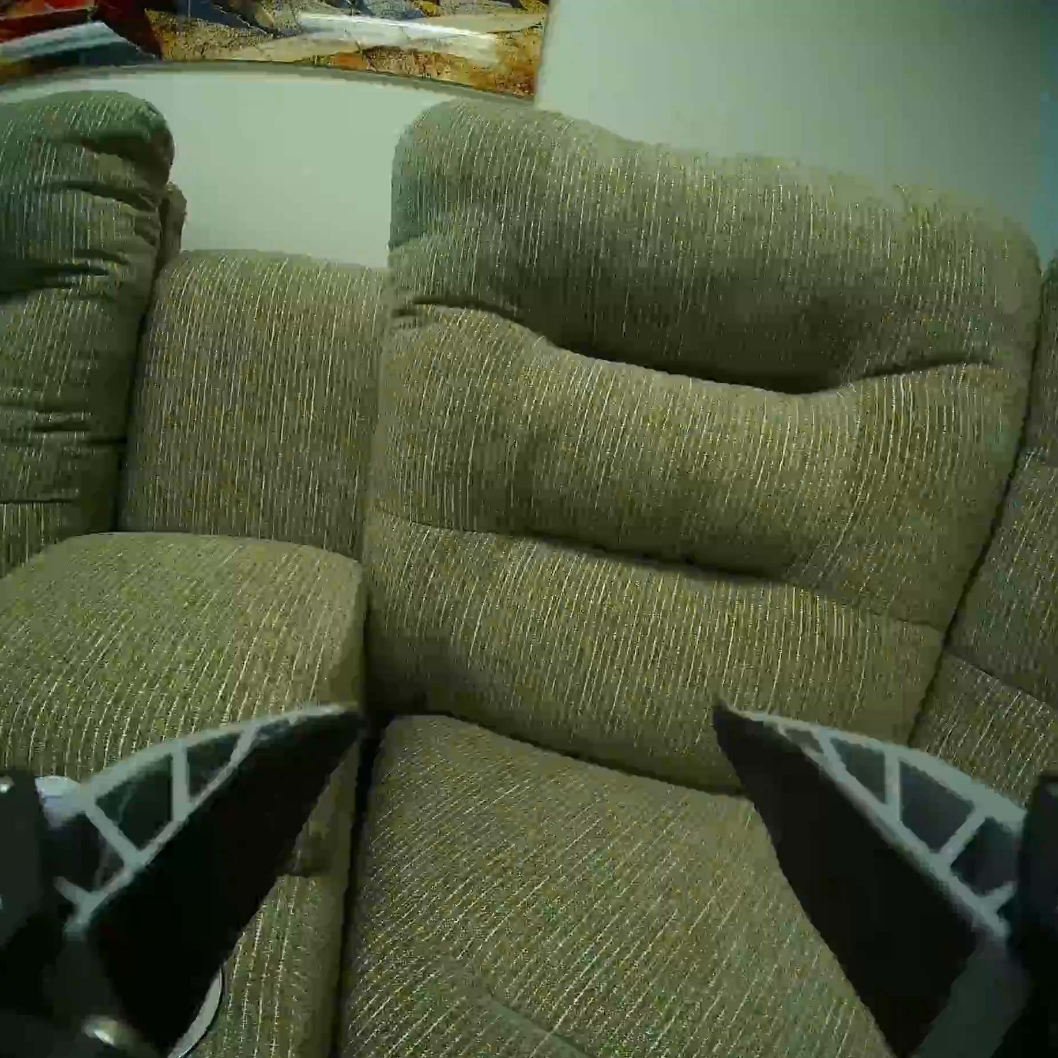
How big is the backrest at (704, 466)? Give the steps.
True span ≈ 62.6 cm
Opposite edges: (379, 397), (989, 527)
Apparent span = √((989 - 379)² + (527 - 397)²) = 624 px
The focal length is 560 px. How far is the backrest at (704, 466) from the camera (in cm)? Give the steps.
Depth = focal length × true span / apparent span = 560 × 62.6 / 624 = 56.2 cm
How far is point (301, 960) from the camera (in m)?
0.267
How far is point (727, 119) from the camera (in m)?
0.883
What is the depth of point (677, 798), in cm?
52.1
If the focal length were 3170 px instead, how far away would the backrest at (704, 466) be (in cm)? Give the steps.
Depth = focal length × true span / apparent span = 3170 × 62.6 / 624 = 318.0 cm
